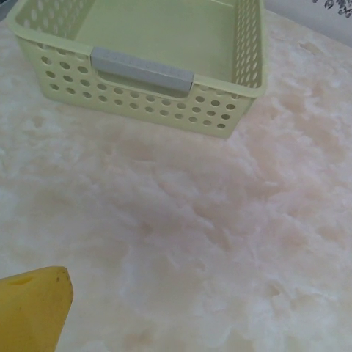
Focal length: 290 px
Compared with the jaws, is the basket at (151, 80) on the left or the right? left
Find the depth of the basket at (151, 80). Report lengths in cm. 23.3
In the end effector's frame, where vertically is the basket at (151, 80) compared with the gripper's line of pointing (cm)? up: 4.1
